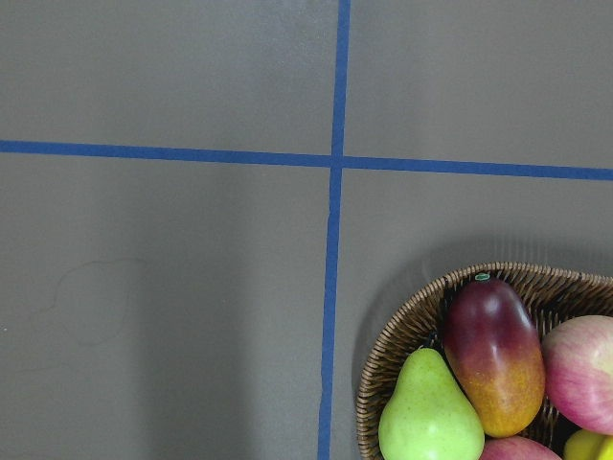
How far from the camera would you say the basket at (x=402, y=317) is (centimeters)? 33.5cm
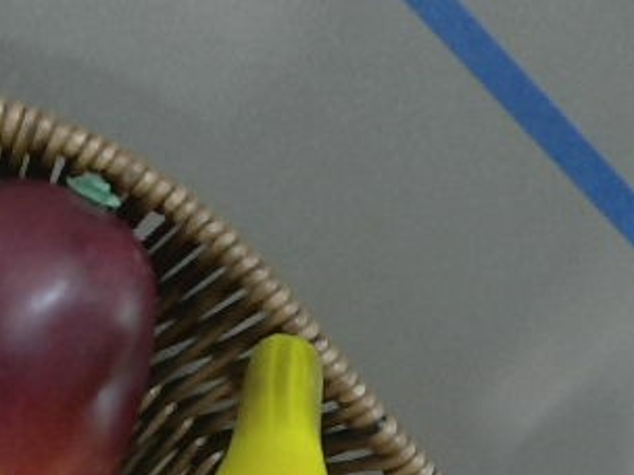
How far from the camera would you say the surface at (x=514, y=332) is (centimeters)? 26.1cm
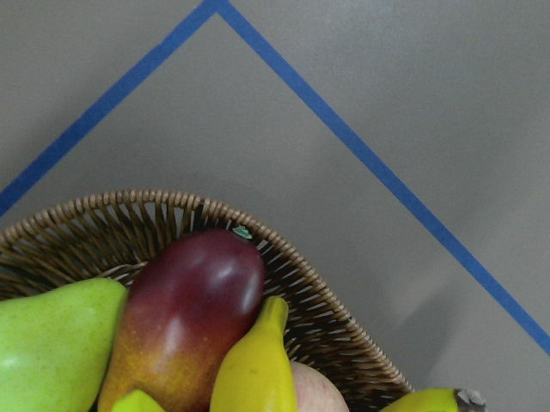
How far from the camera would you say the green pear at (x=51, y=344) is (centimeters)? 17.4cm
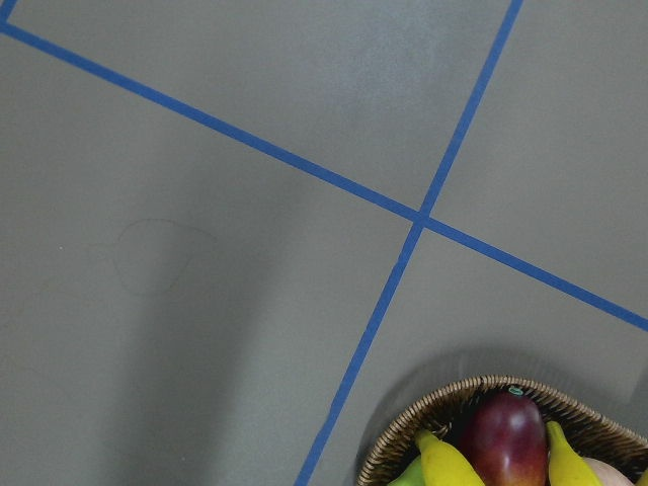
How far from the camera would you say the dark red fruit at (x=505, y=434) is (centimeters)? 34.3cm
